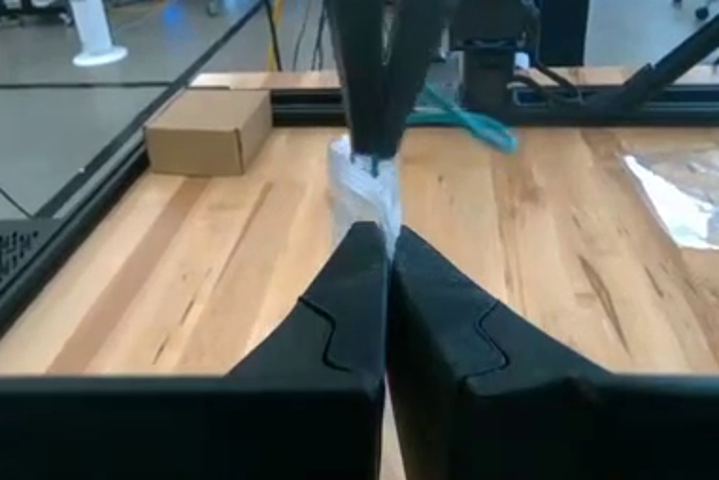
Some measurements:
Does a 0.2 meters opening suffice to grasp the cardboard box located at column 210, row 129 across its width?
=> Yes
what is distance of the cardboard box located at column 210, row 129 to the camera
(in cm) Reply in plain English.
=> The camera sees the cardboard box located at column 210, row 129 at a depth of 61.1 centimeters.
